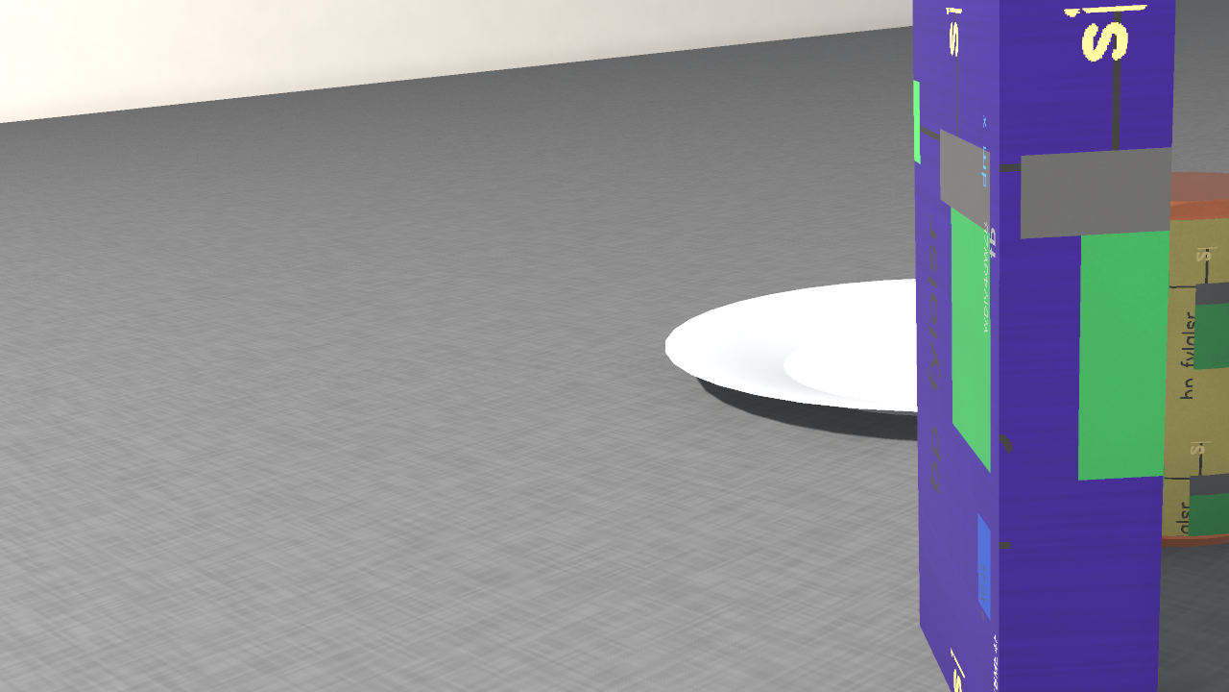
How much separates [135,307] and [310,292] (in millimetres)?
108

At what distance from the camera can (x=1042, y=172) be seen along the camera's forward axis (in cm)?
32.2

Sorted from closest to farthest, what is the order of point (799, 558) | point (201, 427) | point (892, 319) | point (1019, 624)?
1. point (1019, 624)
2. point (799, 558)
3. point (201, 427)
4. point (892, 319)

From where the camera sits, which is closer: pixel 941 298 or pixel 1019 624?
pixel 1019 624

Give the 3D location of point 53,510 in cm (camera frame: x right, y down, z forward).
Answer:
(-21.3, 6.2, 59.4)

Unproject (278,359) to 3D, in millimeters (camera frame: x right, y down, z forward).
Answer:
(-175, 7, 816)

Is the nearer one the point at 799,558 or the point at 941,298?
the point at 941,298

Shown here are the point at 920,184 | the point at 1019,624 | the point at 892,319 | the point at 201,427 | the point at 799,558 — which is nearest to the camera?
the point at 1019,624

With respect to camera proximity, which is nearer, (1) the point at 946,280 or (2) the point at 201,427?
(1) the point at 946,280

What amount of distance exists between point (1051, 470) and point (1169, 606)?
14.0 centimetres

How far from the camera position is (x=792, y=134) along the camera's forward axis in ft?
5.731

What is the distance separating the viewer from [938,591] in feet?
1.360

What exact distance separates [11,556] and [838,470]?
29.9cm

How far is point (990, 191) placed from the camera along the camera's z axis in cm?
33.1

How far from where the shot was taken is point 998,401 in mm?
335

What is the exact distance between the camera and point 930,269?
0.401 metres

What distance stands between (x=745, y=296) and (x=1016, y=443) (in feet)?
1.877

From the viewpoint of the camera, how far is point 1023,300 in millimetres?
329

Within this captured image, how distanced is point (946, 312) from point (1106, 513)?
0.068 metres

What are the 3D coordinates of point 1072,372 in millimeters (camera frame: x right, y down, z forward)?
(97, 6, 332)

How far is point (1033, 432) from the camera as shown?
0.335m

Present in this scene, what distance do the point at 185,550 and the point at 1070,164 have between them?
0.346m

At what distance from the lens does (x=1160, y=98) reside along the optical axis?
0.319 meters
